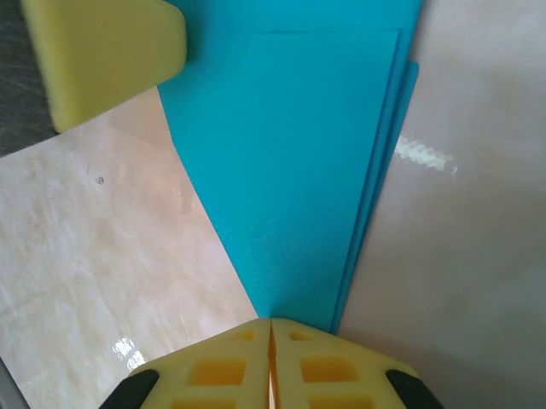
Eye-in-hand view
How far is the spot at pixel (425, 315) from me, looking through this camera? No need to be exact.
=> Looks like 7 centimeters.
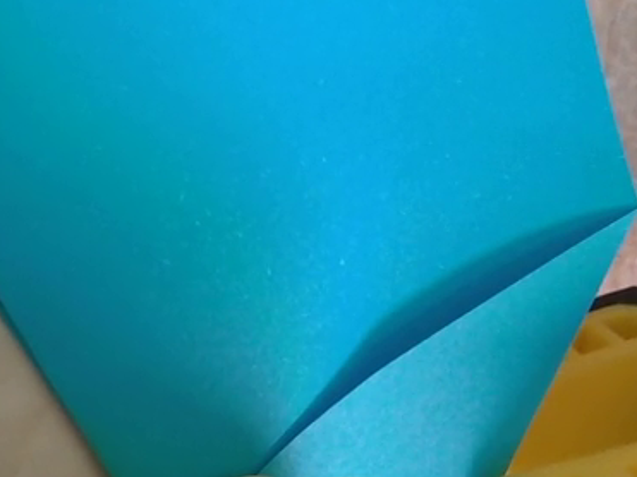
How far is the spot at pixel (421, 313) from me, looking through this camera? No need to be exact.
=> Looks like 11 centimeters.
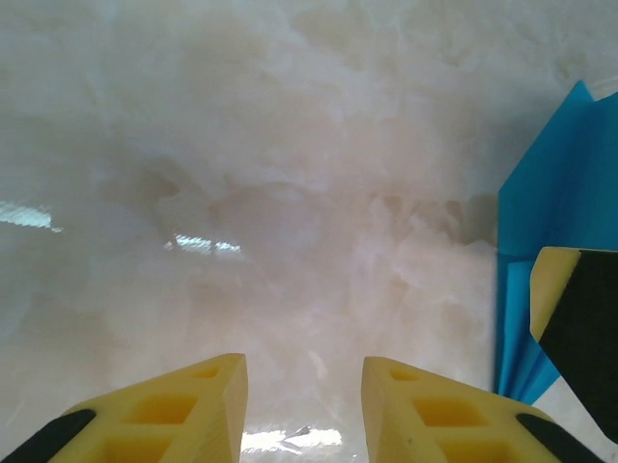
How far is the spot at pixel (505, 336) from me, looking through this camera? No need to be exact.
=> Looks like 20 centimeters.
